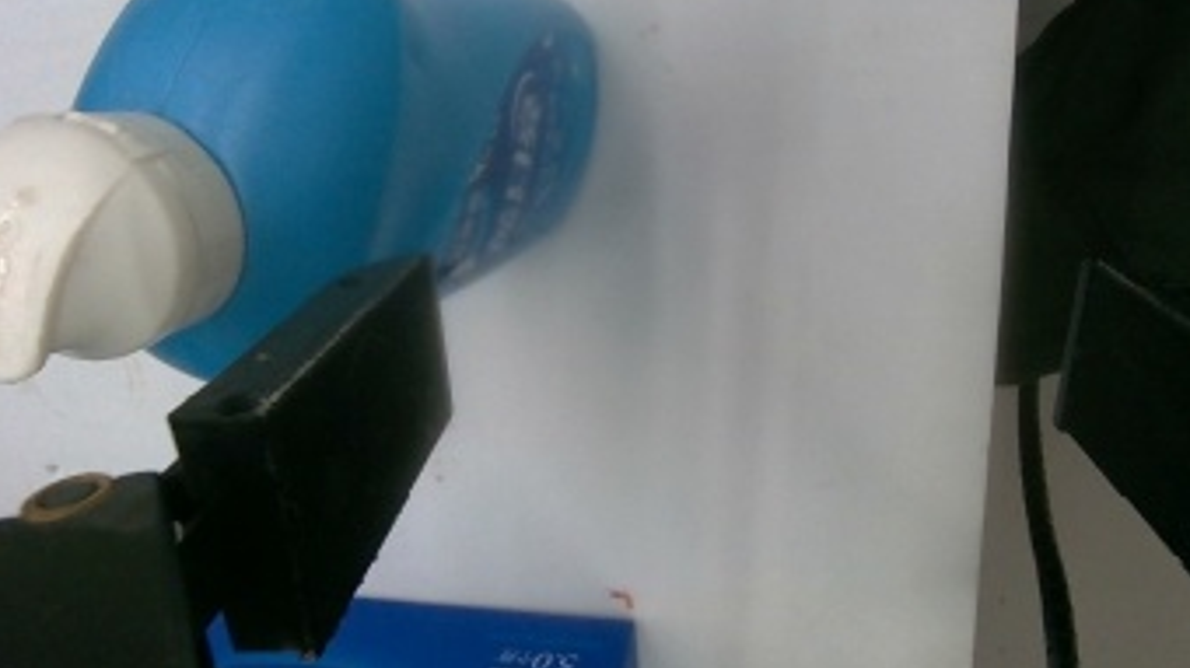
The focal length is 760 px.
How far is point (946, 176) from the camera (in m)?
0.266
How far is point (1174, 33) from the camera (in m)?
0.361
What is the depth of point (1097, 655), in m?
1.082
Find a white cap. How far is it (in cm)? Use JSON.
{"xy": [89, 225], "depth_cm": 9.2}
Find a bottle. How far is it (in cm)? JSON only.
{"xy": [327, 120], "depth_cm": 11.8}
